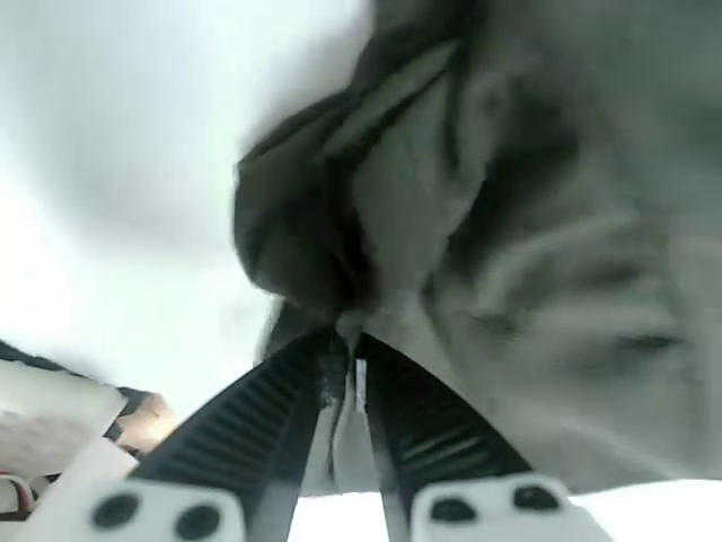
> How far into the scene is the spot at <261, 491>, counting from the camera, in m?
About 0.079 m
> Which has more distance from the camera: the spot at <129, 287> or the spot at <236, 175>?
The spot at <129, 287>
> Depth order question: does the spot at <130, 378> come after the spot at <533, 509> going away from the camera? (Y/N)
Y
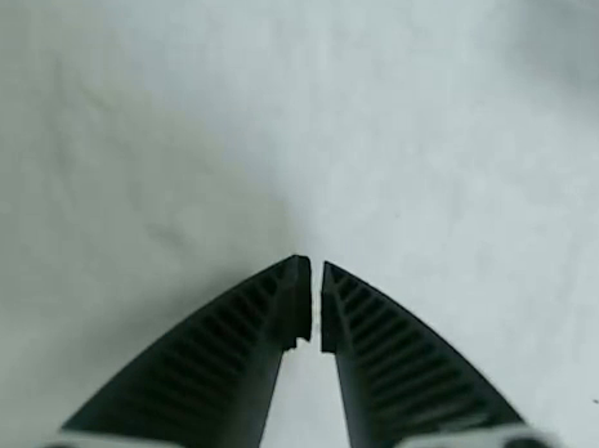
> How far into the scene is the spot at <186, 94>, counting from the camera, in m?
About 0.129 m
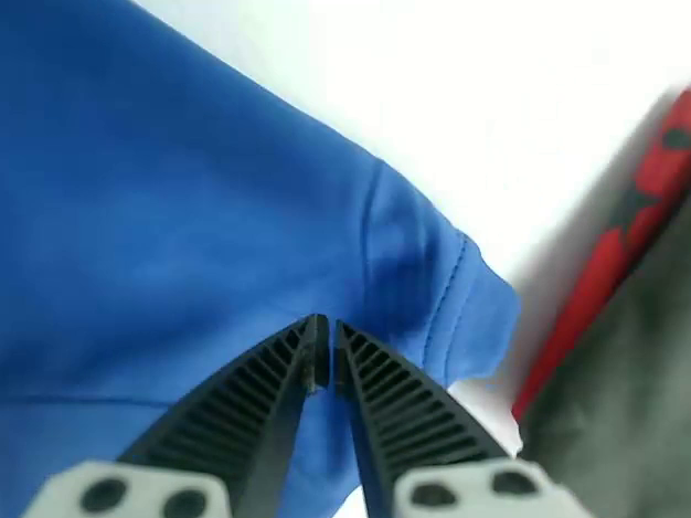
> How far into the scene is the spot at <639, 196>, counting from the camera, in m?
About 0.168 m
